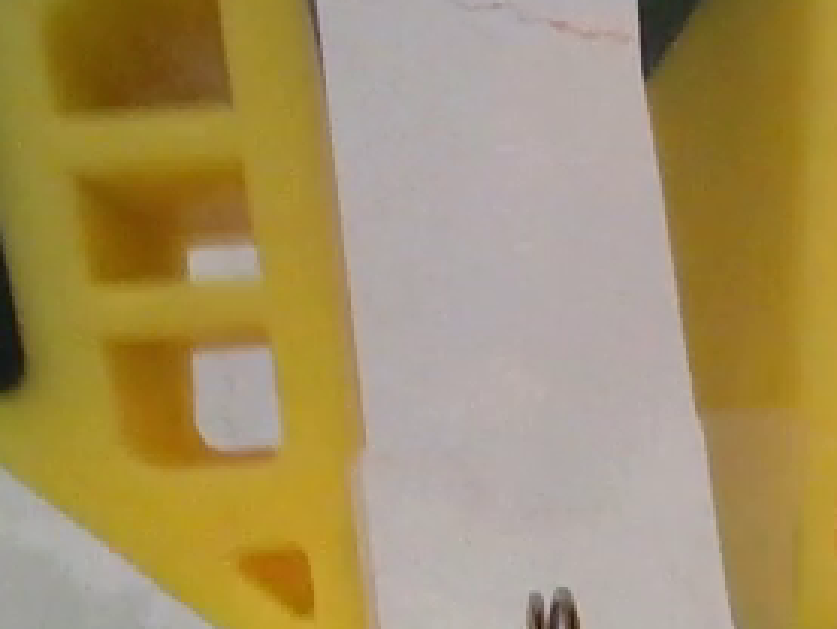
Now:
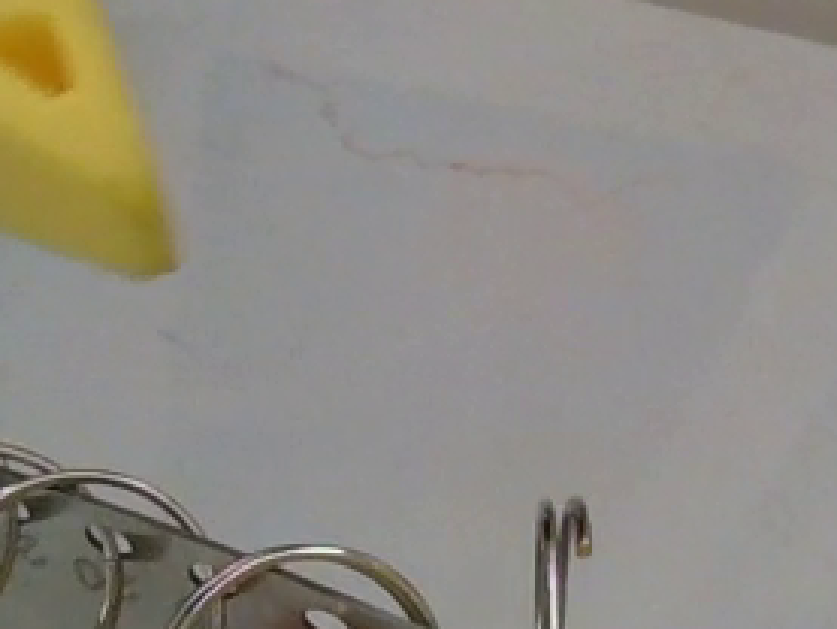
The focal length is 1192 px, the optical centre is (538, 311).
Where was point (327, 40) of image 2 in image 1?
out of view
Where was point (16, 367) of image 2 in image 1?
hidden
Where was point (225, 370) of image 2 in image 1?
hidden
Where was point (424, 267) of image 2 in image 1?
[516, 135]
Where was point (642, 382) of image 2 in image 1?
hidden
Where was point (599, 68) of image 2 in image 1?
out of view
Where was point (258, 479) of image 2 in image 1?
hidden
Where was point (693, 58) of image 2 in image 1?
out of view
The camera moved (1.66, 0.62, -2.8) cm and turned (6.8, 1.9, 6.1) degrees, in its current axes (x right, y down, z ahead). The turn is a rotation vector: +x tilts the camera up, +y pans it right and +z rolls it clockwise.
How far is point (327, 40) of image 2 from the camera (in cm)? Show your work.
Match in image 1: out of view, so can't triangulate
Depth ≈ 53.4 cm
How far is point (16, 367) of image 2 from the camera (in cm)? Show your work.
Match in image 1: hidden, so can't triangulate
Depth ≈ 34.1 cm
